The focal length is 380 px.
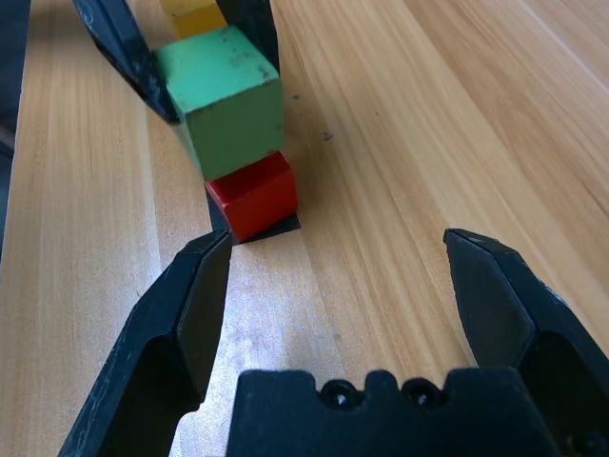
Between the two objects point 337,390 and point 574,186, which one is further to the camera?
point 574,186

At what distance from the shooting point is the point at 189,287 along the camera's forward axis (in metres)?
0.091

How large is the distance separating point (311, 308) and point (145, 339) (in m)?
0.117

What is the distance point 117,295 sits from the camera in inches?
7.63

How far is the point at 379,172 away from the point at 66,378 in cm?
19.6

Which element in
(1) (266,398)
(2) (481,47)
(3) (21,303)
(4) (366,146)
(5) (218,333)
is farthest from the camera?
(2) (481,47)

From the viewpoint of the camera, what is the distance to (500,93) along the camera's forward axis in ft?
0.830

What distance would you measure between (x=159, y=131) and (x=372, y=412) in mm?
235

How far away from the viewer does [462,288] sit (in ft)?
0.361

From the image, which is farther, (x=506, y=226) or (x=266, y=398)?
(x=506, y=226)

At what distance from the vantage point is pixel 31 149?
0.799 feet

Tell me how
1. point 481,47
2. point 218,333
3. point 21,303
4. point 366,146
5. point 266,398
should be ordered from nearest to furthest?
point 266,398, point 218,333, point 21,303, point 366,146, point 481,47

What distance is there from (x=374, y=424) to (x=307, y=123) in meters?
0.217

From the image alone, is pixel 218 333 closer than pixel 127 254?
Yes

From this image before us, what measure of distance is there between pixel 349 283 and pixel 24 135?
23.7cm

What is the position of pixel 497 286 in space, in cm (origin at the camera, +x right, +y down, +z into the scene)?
(4.8, 1.4, 9.1)

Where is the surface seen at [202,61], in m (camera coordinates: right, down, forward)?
(-0.038, -0.065, 0.146)

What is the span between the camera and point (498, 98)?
0.251m

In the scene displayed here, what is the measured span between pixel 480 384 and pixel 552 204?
19.1 cm

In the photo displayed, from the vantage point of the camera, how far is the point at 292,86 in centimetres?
26.5

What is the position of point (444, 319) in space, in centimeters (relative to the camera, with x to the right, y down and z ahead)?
(7.1, 4.4, 18.1)

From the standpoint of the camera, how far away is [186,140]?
15.1 centimetres

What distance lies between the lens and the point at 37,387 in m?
0.173
